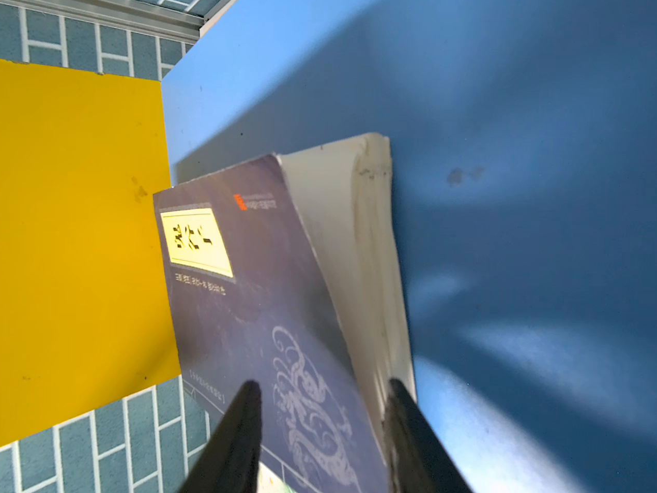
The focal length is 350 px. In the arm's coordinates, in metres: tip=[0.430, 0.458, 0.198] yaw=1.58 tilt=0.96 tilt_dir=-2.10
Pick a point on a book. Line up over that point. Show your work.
Book: pixel (281, 266)
Going straight down, the gripper lands at: (341, 383)
Error right in the picture ≈ -0.024 m
Error up in the picture ≈ 0.028 m
Picture right, in the arm's axes = (cos(yaw), sin(yaw)) = (cos(1.58), sin(1.58)) = (-0.009, 1.000)
Picture up, in the arm's axes = (-sin(yaw), cos(yaw)) = (-1.000, -0.009)
Move = error right · picture right + error up · picture up = -0.024 · (-0.009, 1.000) + 0.028 · (-1.000, -0.009) = (-0.028, -0.024) m
Target = tip + move = (0.430, 0.458) + (-0.028, -0.024) = (0.402, 0.434) m
Distance to move = √((-0.028)² + (-0.024)²) = 0.037 m
Already lined up (within 0.02 m)? 0.037 ≥ 0.02, so no
